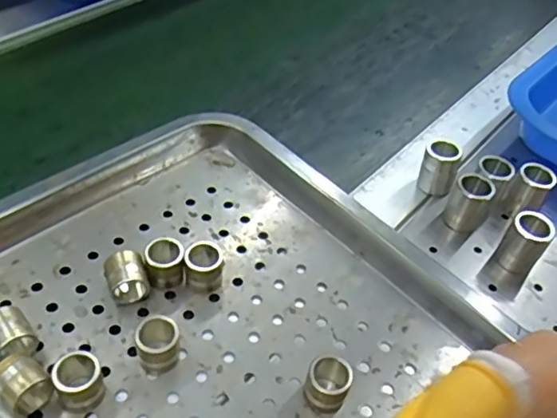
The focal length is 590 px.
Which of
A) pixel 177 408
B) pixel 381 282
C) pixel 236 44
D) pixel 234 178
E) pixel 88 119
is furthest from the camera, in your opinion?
pixel 236 44

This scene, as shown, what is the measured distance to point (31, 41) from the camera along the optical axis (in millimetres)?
491

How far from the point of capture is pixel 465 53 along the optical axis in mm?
549

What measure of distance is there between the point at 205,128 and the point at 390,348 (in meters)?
0.183

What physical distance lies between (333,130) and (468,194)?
12.6cm

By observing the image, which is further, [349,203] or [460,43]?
[460,43]

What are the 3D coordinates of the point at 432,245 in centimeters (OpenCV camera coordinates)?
(9.3, 2.2, 35.8)

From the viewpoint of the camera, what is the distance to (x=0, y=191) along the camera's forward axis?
36.6cm

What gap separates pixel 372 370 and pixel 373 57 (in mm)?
316

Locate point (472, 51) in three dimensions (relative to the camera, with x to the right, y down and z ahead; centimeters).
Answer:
(18.3, -14.8, 55.4)

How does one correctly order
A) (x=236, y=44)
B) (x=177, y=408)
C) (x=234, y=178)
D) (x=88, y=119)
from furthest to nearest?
(x=236, y=44) > (x=88, y=119) > (x=234, y=178) > (x=177, y=408)

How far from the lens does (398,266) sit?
330 millimetres

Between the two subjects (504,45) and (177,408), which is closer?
(177,408)

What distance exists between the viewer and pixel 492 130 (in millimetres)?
428

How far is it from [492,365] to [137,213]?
0.235 meters

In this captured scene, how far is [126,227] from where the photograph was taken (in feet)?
1.118

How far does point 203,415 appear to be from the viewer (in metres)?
0.268

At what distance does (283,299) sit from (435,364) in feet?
0.278

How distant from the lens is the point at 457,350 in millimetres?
304

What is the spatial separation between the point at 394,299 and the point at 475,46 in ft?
1.110

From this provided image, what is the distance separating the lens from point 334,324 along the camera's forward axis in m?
0.309

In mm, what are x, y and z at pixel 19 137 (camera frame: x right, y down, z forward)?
(-176, -48, 399)

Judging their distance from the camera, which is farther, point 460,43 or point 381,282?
point 460,43
